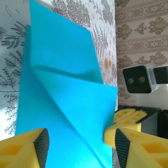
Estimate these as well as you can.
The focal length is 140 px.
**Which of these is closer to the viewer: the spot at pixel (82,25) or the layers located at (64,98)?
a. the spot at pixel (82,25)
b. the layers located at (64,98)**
b. the layers located at (64,98)

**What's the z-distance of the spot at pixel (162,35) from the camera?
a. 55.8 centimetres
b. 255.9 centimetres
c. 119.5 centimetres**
a. 55.8 centimetres

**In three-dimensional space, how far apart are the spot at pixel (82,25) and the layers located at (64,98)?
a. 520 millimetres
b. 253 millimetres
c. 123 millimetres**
b. 253 millimetres

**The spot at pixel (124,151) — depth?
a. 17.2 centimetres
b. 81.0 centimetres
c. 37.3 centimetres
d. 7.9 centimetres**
d. 7.9 centimetres

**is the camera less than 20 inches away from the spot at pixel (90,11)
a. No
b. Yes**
b. Yes

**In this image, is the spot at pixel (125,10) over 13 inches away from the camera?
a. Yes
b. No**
a. Yes

